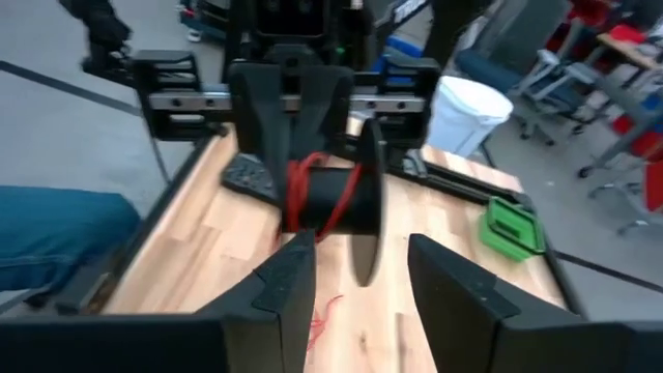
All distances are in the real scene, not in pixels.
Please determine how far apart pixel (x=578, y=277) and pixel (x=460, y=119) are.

around 124.8 centimeters

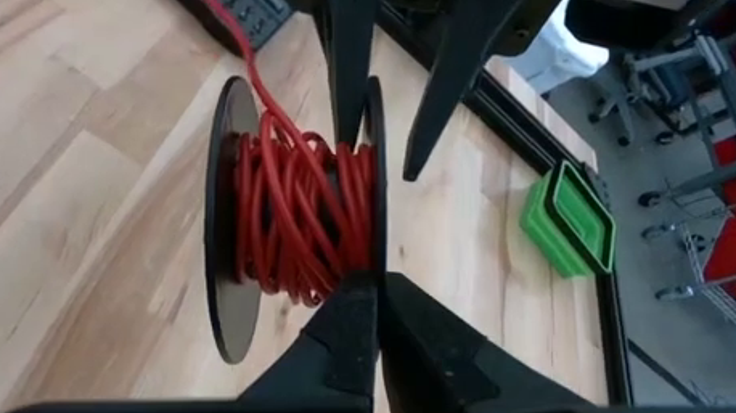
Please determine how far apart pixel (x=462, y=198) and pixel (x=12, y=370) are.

around 43.0 centimeters

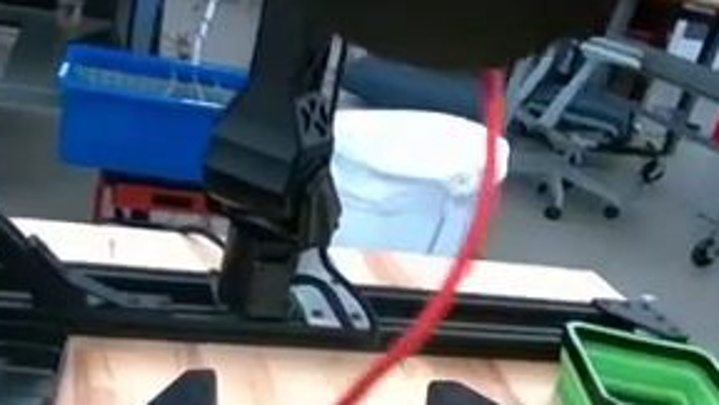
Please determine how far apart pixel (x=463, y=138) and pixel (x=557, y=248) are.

around 142.3 centimeters

